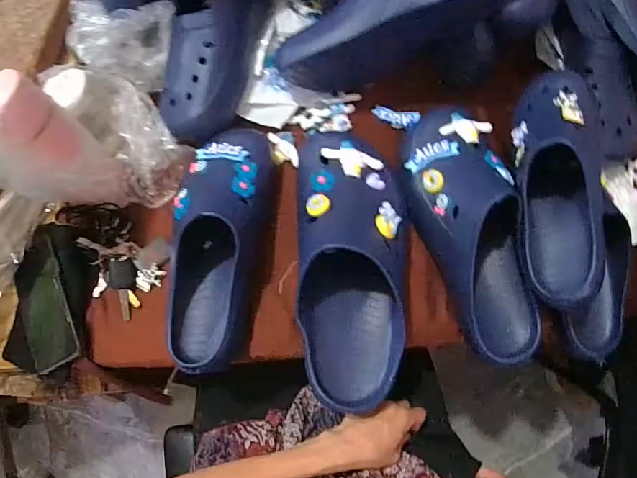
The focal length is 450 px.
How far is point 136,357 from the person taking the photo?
0.474m

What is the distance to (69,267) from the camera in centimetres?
49.5

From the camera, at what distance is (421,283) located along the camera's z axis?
500 millimetres

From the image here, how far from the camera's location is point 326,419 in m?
0.552

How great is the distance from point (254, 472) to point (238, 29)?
1.729 feet

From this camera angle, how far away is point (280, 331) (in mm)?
492

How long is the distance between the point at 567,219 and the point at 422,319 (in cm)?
20.1

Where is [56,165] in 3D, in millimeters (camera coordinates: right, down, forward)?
(-275, -88, 411)

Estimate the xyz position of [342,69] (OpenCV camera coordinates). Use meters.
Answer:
(0.033, -0.213, 0.528)

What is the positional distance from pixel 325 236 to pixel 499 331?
21.5 cm

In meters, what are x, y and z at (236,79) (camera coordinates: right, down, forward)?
(-0.100, -0.208, 0.539)

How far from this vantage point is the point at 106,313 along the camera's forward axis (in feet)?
1.619

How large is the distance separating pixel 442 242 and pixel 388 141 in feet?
0.508

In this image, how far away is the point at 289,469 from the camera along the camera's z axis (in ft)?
1.304

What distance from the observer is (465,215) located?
0.439 meters

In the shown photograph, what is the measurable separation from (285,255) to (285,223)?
39mm

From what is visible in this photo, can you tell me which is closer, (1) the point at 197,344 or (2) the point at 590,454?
(1) the point at 197,344

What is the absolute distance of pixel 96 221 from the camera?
52.2cm

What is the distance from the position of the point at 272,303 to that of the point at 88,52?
0.403 meters
